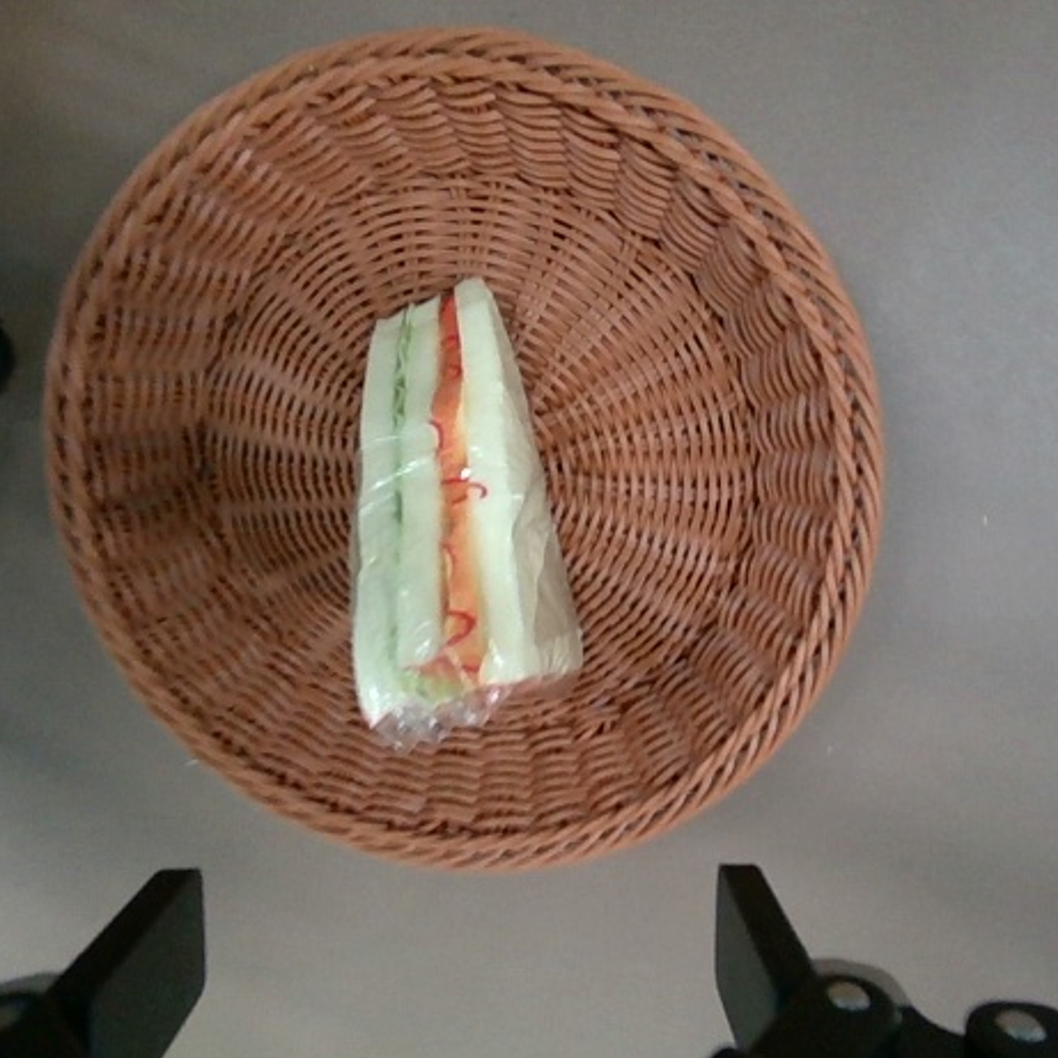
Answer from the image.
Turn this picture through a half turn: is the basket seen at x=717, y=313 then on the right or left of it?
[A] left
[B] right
A
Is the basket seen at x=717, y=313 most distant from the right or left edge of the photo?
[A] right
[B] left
B
